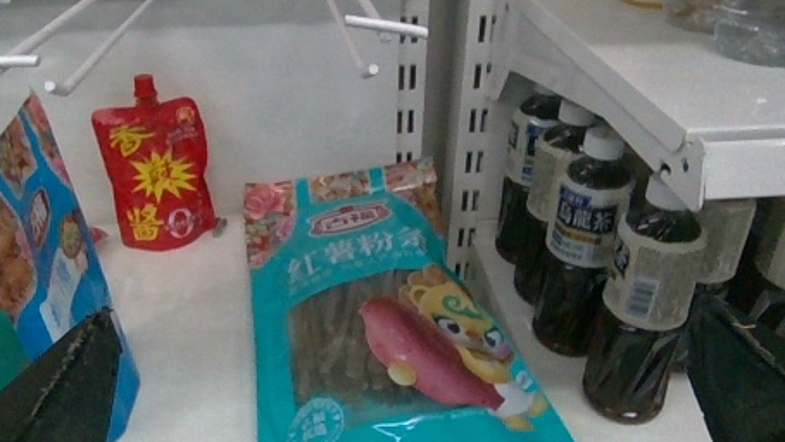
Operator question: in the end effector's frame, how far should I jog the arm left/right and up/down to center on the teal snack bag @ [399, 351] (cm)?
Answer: Right by 4.0 centimeters and down by 28.5 centimeters.
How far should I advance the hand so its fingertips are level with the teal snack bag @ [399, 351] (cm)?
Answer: 29.2 centimeters.
